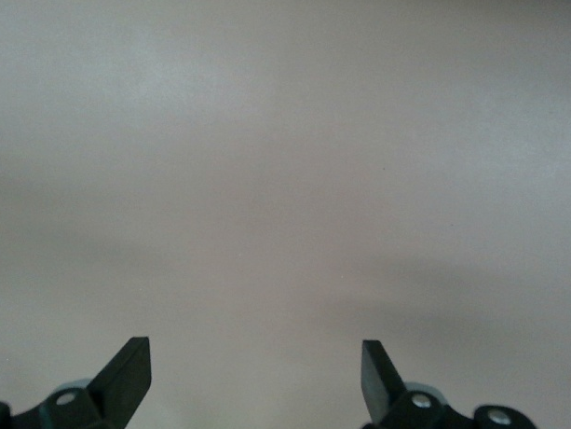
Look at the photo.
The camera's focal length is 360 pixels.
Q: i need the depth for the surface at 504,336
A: 0.541 m
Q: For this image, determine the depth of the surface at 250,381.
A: 0.580 m
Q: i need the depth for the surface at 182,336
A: 0.573 m
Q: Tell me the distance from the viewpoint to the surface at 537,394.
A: 0.552 m
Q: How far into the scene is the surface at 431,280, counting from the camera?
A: 0.534 m
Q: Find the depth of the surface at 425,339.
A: 0.550 m
